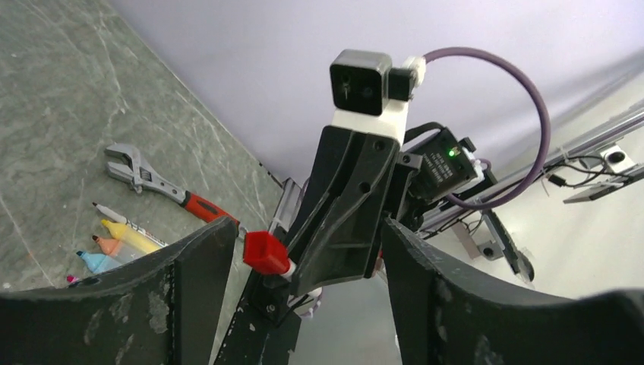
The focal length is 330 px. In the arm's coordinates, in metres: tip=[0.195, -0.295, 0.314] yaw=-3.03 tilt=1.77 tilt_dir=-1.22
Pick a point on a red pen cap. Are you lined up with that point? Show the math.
Red pen cap: pixel (264, 250)
Where the gripper would land if lowered straight down: (279, 242)
Gap right in the image ≈ -0.011 m
Gap up in the image ≈ -0.018 m
Image right, in the arm's axes = (cos(yaw), sin(yaw)) = (cos(-3.03), sin(-3.03)) = (-0.994, -0.111)
Image up, in the arm's axes = (-sin(yaw), cos(yaw)) = (0.111, -0.994)
Move = gap right · image right + gap up · image up = -0.011 · (-0.994, -0.111) + (-0.018) · (0.111, -0.994) = (0.009, 0.019) m
New position = tip + move = (0.195, -0.295) + (0.009, 0.019) = (0.204, -0.276) m
Distance to move = √(0.009² + 0.019²) = 0.021 m
Lined up (within 0.02 m)? 0.021 ≥ 0.02, so no
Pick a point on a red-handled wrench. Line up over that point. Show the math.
Red-handled wrench: pixel (135, 171)
Where the gripper would land if lowered straight down: (279, 242)
Gap right in the image ≈ -0.066 m
Gap up in the image ≈ 0.264 m
Image right, in the arm's axes = (cos(yaw), sin(yaw)) = (cos(-3.03), sin(-3.03)) = (-0.994, -0.111)
Image up, in the arm's axes = (-sin(yaw), cos(yaw)) = (0.111, -0.994)
Move = gap right · image right + gap up · image up = -0.066 · (-0.994, -0.111) + 0.264 · (0.111, -0.994) = (0.095, -0.255) m
New position = tip + move = (0.195, -0.295) + (0.095, -0.255) = (0.290, -0.550) m
Distance to move = √(0.095² + (-0.255)²) = 0.272 m
Lined up already (within 0.02 m)? 0.272 ≥ 0.02, so no
